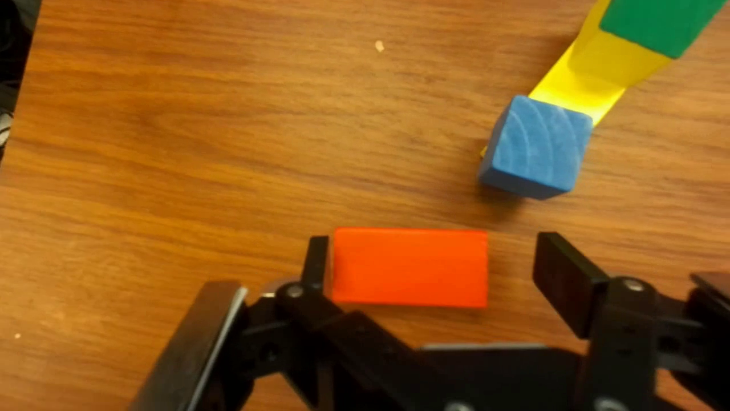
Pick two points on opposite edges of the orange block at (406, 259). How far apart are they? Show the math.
Actual span ≈ 3.0 cm
Endpoints: (405, 305), (408, 228)
Apparent span = √((408 − 405)² + (305 − 228)²) = 77 px
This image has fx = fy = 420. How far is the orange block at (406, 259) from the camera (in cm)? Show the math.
Distance = focal length × actual span / apparent span = 420 × 3.0 / 77 = 16.4 cm
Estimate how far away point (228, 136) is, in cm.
20.8
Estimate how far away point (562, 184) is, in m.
0.146
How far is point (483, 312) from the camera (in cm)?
18.7
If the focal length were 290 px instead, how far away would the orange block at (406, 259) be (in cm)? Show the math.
Distance = focal length × actual span / apparent span = 290 × 3.0 / 77 = 11.3 cm
